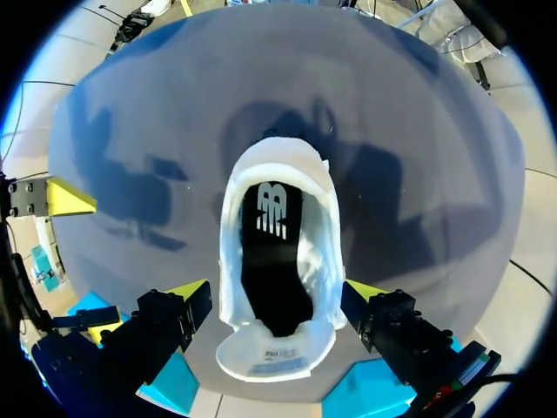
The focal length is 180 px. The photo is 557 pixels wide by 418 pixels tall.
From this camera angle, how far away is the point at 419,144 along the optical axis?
175 millimetres

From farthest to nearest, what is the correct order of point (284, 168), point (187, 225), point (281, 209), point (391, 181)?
point (187, 225) → point (391, 181) → point (281, 209) → point (284, 168)

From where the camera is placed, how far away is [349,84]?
16.7 cm

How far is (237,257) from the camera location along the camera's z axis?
0.148 meters

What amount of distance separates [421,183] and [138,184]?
39.7 cm

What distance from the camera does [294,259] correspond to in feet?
0.575

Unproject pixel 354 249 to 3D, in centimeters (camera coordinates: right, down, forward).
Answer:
(9.7, 4.5, 21.3)

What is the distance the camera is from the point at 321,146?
0.189 meters

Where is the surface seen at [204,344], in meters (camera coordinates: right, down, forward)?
(-0.147, 0.268, 0.286)

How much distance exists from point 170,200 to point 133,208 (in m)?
0.083

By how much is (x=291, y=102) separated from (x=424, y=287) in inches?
13.74

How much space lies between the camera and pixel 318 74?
0.167m

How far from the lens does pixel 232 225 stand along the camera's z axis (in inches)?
5.24

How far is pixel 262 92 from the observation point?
178 millimetres

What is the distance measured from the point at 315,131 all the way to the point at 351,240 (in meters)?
0.136

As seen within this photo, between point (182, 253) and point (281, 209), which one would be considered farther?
point (182, 253)

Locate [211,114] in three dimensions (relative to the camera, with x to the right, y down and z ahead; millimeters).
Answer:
(-77, -118, 187)

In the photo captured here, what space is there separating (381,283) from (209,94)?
0.344m

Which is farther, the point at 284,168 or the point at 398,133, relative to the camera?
the point at 398,133

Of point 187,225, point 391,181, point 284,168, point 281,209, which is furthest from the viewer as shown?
point 187,225

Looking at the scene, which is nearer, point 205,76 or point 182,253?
point 205,76

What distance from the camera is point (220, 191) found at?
209 mm

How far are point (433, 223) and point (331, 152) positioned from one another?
18.8 centimetres
